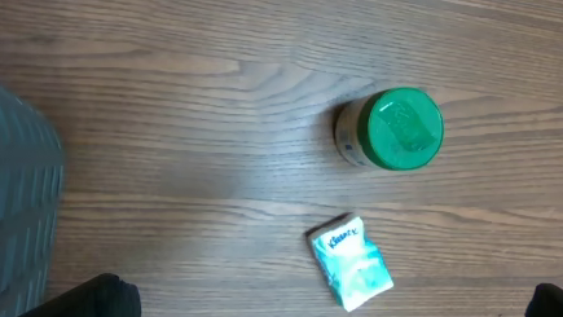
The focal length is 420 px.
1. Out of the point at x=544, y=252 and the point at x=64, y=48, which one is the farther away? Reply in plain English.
Of the point at x=544, y=252 and the point at x=64, y=48, the one sitting further away is the point at x=544, y=252.
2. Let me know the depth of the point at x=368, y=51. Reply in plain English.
The camera sees the point at x=368, y=51 at a depth of 0.400 meters.
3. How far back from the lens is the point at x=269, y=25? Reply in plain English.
From the viewpoint of this photo, the point at x=269, y=25 is 0.384 meters away.
